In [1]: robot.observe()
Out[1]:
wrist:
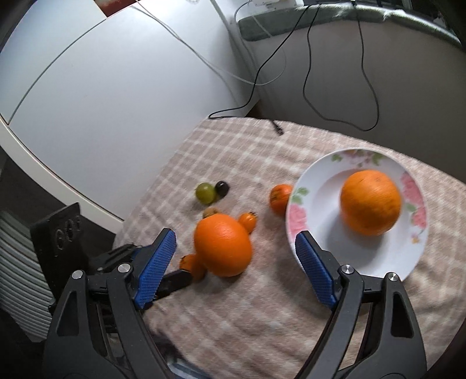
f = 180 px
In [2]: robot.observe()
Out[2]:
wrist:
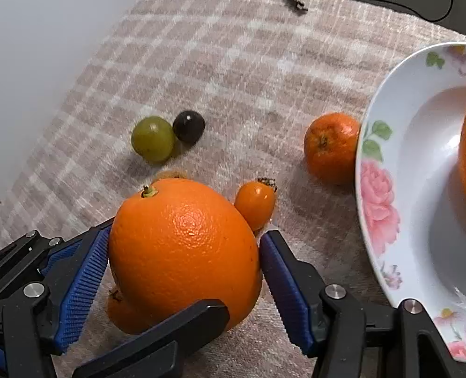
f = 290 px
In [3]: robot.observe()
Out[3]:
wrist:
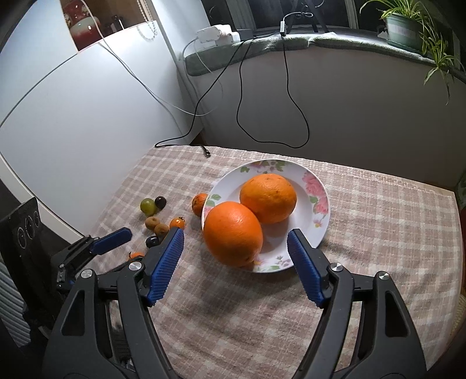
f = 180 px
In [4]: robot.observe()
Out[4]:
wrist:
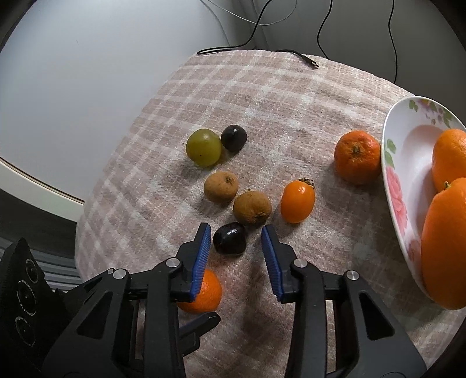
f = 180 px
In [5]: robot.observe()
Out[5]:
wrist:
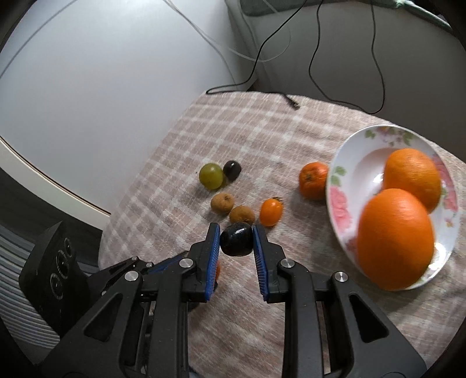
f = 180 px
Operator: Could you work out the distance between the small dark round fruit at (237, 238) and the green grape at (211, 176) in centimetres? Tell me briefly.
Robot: Somewhere around 12.3 centimetres.
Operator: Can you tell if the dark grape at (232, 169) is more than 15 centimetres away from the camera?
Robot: Yes.
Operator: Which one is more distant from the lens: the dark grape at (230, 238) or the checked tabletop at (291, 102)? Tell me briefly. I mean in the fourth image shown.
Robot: The checked tabletop lies farther out.
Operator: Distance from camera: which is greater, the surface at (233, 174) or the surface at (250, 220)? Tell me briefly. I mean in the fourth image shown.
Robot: The surface at (233, 174) is more distant.
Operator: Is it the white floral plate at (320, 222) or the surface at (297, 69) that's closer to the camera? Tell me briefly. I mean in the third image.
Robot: I'd say the white floral plate at (320, 222).
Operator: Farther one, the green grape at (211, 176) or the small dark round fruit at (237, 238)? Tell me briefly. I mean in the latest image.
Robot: The more distant is the green grape.
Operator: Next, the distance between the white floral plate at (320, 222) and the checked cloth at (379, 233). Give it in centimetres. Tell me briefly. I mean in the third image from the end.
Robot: ~10.2 centimetres
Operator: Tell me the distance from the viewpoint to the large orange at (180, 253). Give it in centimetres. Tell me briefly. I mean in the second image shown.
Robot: About 9.7 centimetres.
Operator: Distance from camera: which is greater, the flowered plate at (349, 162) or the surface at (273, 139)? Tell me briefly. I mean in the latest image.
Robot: The surface at (273, 139).
